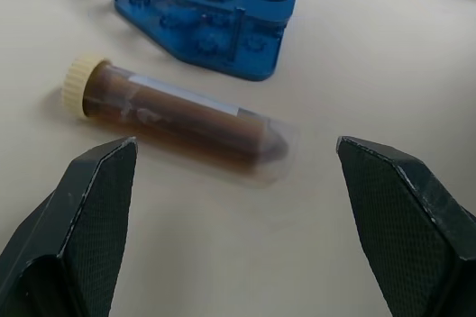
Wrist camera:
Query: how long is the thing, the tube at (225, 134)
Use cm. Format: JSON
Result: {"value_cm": 12.4}
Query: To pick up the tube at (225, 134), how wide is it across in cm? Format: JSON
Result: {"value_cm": 3.0}
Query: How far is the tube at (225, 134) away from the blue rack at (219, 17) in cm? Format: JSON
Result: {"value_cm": 9.2}
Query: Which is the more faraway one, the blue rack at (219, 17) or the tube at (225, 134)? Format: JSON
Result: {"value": "blue rack"}
